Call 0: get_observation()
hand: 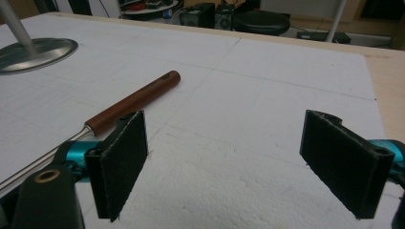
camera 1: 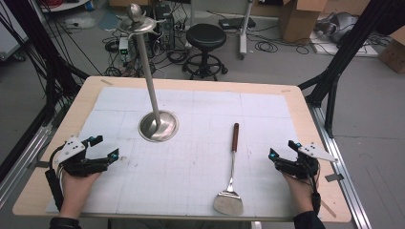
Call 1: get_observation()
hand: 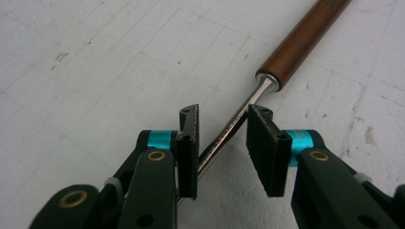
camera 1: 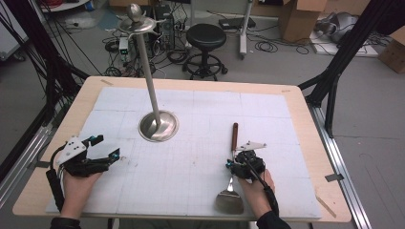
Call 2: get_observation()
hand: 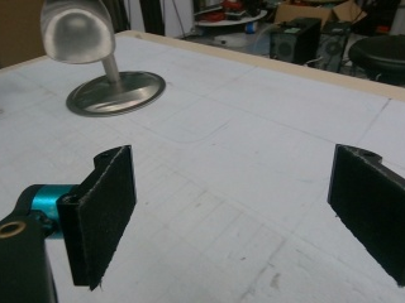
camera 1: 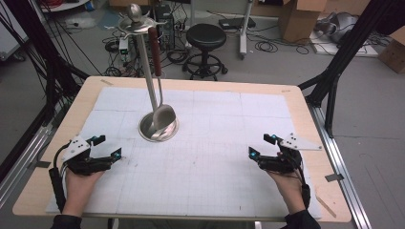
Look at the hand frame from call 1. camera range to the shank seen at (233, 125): 96 millimetres
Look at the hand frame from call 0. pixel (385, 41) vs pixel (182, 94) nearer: Pixel (182, 94)
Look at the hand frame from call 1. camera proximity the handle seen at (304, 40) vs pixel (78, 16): The handle seen at (304, 40)
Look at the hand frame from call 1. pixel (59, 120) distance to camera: 123 millimetres
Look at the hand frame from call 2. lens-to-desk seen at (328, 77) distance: 425 millimetres
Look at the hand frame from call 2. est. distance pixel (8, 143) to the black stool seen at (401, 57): 1138 millimetres
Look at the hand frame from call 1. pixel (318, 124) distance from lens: 115 millimetres
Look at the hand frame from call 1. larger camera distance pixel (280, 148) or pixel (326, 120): Pixel (326, 120)
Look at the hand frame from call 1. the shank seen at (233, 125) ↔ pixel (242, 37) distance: 75 millimetres
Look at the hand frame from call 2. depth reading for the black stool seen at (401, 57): 929 millimetres
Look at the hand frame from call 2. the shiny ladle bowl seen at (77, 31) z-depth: 325 millimetres
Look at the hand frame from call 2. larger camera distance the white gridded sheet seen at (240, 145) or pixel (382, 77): Pixel (382, 77)
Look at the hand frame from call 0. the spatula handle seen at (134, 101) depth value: 219 millimetres
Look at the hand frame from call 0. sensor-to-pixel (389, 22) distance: 1762 millimetres
